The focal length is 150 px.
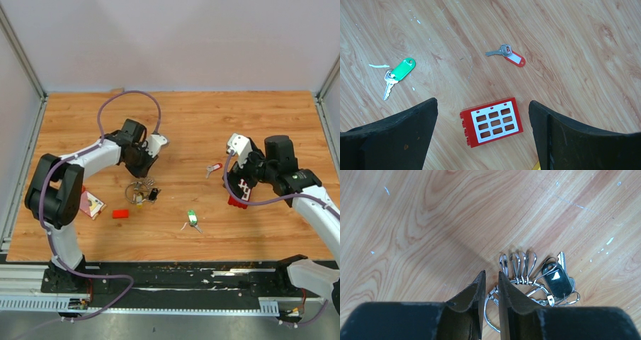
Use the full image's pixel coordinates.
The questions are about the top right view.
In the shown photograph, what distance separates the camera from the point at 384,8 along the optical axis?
0.275m

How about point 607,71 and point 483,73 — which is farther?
point 607,71

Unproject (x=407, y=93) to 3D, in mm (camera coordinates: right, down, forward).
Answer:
(-147, 17, 273)

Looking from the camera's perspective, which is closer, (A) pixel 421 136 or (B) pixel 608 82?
(A) pixel 421 136

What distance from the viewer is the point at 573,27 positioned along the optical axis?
33.1 centimetres

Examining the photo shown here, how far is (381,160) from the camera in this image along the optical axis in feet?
0.231

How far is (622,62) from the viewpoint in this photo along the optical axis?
13.60 inches

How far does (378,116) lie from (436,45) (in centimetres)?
16.3

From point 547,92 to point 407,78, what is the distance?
0.273 m

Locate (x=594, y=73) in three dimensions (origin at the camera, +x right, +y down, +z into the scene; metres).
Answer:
(0.234, -0.023, 0.333)

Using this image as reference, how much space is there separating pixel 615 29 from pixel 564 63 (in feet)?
0.516

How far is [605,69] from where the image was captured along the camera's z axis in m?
0.338

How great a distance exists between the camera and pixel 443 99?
0.282 metres

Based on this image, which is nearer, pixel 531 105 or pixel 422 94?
pixel 531 105

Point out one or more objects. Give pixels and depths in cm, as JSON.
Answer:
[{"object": "red block", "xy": [492, 122], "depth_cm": 26.1}]

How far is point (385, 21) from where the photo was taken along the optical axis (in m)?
0.274

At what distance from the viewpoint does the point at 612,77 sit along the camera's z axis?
0.339 metres

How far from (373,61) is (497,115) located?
0.789ft
